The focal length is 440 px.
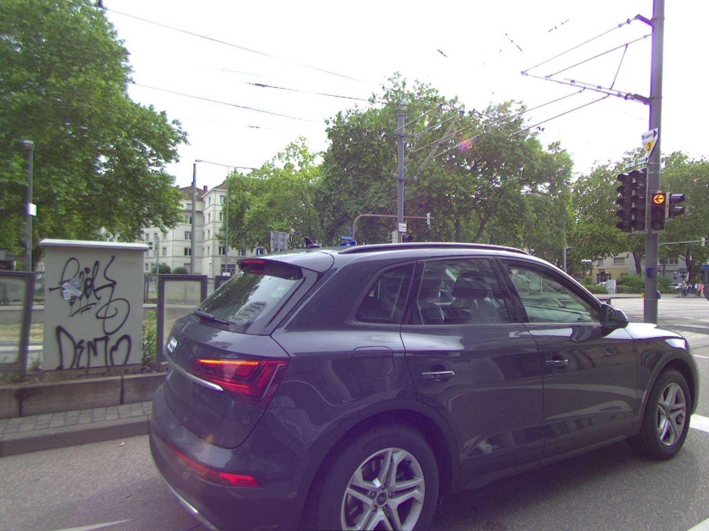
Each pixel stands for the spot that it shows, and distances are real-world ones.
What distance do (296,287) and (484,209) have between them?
125 feet

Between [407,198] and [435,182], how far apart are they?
4321mm

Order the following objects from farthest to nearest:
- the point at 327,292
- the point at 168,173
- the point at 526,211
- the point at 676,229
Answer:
the point at 676,229 → the point at 526,211 → the point at 168,173 → the point at 327,292

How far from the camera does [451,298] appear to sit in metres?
3.20

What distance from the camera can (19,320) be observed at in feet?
12.7

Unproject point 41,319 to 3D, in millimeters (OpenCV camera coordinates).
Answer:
(-2788, 462, 3932)

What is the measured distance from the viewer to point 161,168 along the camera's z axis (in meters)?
32.2

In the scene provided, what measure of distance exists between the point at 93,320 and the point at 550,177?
44.6 m

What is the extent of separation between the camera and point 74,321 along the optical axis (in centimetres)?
406

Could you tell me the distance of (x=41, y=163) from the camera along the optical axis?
24.4 m

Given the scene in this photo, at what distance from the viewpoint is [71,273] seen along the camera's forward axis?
407 cm

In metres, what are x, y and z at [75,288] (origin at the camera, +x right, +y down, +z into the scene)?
(-2.57, 0.21, 4.06)

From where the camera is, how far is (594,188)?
235ft

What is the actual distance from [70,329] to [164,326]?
2.63ft

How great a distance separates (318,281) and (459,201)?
114 feet

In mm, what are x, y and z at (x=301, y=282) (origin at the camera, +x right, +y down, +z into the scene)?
(-270, 81, 2240)

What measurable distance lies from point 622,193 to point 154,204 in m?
31.2

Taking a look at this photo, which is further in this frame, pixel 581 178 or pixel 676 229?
pixel 581 178

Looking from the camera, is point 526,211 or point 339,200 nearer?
point 526,211

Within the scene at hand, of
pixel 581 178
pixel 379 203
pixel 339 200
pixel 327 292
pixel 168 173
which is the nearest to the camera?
pixel 327 292

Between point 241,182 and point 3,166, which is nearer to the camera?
point 3,166

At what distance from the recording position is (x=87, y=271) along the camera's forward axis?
4.13m

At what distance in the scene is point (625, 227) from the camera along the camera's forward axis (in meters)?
10.0
